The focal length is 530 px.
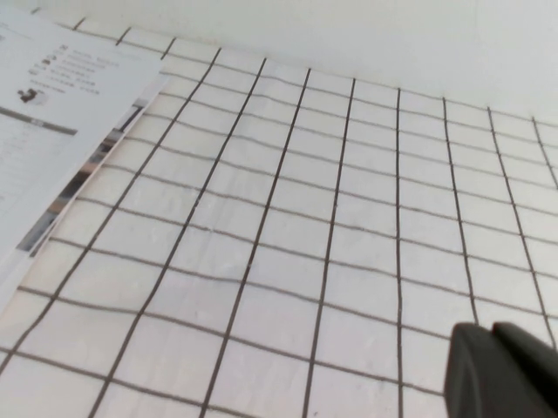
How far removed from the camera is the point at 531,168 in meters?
0.49

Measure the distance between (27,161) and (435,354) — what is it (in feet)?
0.95

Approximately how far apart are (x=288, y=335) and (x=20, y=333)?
13.9 cm

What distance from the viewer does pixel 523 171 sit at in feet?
1.59

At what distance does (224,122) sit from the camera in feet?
1.50

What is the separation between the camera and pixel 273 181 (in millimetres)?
405

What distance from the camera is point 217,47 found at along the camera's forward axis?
0.56 m

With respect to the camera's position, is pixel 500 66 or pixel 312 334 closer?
pixel 312 334

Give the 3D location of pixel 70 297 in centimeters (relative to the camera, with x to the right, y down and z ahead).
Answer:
(-11.3, 4.2, 29.0)

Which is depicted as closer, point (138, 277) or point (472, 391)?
point (472, 391)

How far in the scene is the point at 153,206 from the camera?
14.09 inches

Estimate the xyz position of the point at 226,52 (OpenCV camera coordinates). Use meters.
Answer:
(-0.053, -0.175, 0.552)

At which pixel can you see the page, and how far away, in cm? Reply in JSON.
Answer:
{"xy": [52, 113], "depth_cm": 40.3}

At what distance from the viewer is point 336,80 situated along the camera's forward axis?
553mm

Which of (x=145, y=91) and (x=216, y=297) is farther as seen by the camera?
(x=145, y=91)

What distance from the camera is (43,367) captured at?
0.842 ft

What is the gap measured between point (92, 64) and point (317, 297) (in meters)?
0.30

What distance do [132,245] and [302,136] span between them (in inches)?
7.70
